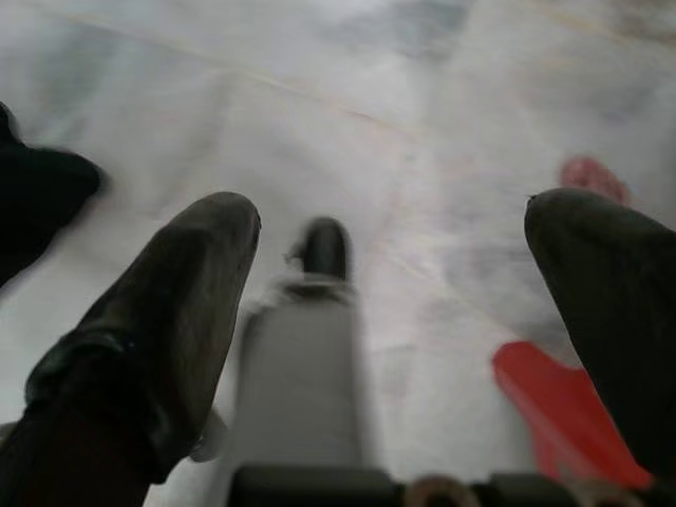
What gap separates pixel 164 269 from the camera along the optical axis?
6.4 cm

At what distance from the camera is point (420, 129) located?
60.8 centimetres

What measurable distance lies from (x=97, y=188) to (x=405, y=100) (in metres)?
0.443

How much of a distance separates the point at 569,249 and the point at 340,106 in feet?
1.814

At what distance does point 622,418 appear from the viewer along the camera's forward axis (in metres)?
0.075

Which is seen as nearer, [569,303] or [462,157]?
[569,303]

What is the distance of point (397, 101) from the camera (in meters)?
0.601

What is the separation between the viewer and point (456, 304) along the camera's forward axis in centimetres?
60.3

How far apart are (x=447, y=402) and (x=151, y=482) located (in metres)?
0.590

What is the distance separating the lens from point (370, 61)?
0.594 meters

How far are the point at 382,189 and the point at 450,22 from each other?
0.820 feet

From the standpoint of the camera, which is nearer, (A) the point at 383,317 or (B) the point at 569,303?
(B) the point at 569,303

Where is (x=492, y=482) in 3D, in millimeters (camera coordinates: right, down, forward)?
(22, 34, 61)

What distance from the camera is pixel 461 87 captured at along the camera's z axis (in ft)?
1.984

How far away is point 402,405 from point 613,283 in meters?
0.579

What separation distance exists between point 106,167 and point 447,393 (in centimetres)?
57.3

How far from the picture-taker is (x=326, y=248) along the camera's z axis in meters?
0.586

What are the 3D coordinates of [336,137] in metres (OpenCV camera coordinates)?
(-0.003, -0.155, 0.602)

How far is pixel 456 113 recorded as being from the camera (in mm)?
608

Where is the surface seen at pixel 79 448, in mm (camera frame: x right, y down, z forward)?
(-37, 29, 61)

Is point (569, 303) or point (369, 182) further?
point (369, 182)
